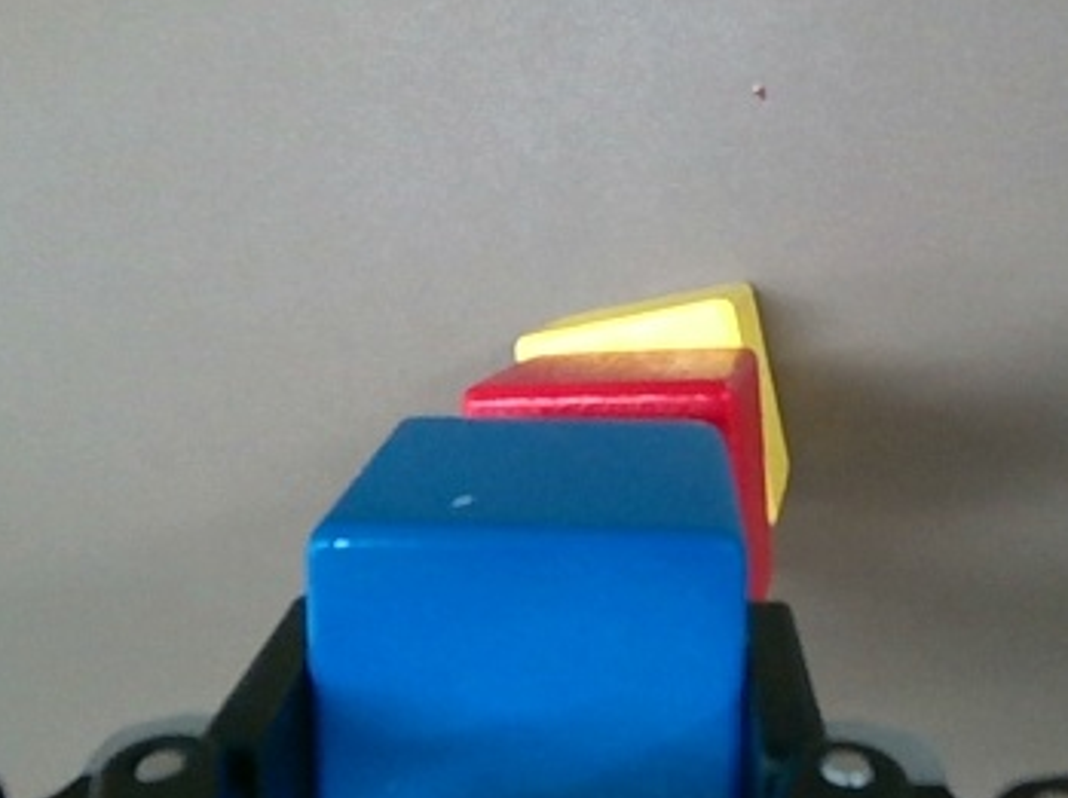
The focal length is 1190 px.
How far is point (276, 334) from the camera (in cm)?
32.4
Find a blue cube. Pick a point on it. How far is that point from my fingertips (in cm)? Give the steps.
Where the fingertips would meet: at (547, 668), depth ≈ 16.4 cm
Blue cube: at (527, 677), depth ≈ 13.6 cm
Forward = object depth − fingertip depth = 13.6 − 16.4 = -2.8 cm
Right of the fingertips ≈ 0.0 cm
Down from the fingertips ≈ -0.9 cm
Straight-line distance = √(forward² + right² + down²) = √((-2.8)² + 0.0² + (-0.9)²) = 2.9 cm
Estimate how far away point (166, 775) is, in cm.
11.1
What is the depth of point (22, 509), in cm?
34.2
